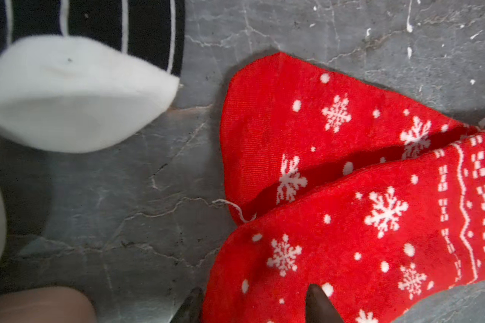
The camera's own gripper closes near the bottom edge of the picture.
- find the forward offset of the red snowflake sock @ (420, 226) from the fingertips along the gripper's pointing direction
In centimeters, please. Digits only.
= 4.1
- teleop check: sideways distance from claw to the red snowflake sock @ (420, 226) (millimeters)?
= right: 86
